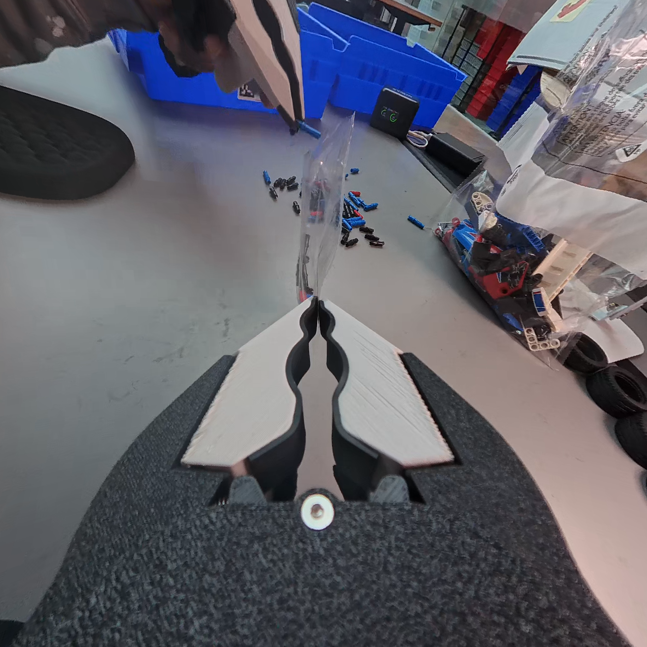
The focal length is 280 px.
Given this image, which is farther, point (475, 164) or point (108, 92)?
point (475, 164)

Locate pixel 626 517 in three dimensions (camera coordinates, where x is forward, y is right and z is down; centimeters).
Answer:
(20.1, 21.3, 13.7)

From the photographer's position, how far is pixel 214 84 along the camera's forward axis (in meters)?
0.382

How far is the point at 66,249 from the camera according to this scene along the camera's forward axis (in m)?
0.201

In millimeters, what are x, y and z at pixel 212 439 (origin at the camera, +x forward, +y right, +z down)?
(68, -27, 28)

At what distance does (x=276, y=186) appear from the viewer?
32.8 cm

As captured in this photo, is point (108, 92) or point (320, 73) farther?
point (320, 73)

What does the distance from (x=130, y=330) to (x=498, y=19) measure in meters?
5.530

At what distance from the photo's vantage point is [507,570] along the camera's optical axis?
4.4 cm

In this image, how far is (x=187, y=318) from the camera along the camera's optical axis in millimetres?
196

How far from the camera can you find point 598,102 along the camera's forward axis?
184mm

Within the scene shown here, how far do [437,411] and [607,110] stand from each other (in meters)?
0.239

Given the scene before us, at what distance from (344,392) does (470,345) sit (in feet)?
0.732

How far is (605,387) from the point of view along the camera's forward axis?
258 mm

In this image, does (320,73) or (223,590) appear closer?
(223,590)

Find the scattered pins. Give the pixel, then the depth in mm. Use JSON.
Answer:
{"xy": [352, 213], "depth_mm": 337}

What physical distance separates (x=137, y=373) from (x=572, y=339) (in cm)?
34.7

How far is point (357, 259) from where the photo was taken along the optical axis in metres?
0.292
